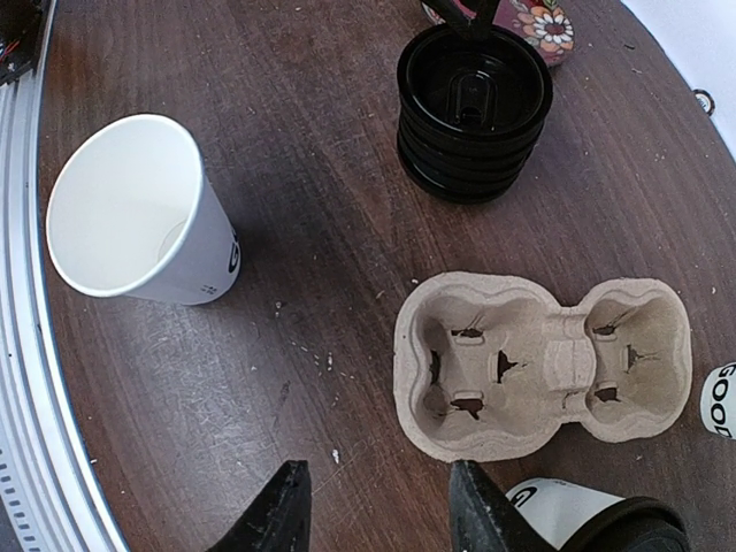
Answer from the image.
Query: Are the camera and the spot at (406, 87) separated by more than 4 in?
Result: Yes
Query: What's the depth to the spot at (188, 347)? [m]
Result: 0.238 m
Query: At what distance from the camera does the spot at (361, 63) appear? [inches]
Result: 11.6 in
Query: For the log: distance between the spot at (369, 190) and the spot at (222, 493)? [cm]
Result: 23.2 cm
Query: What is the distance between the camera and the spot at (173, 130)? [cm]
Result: 15.3 cm
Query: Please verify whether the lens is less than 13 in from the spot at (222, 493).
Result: Yes
